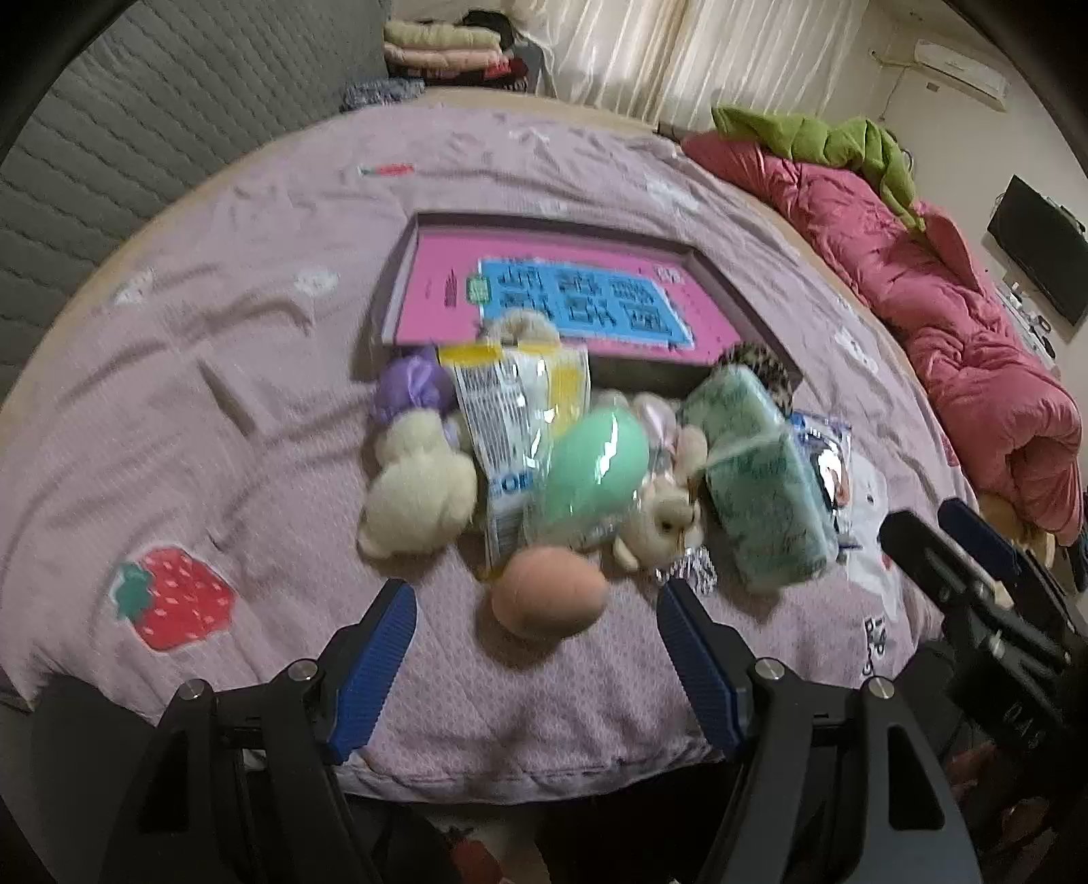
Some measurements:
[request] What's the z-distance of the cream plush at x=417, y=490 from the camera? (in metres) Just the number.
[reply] 0.160
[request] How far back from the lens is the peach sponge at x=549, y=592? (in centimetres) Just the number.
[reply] 15.0
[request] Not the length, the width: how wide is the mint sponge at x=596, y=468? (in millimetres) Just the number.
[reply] 40
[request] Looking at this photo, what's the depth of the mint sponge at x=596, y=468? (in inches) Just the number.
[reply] 6.5
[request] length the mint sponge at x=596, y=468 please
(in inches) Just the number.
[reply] 2.3
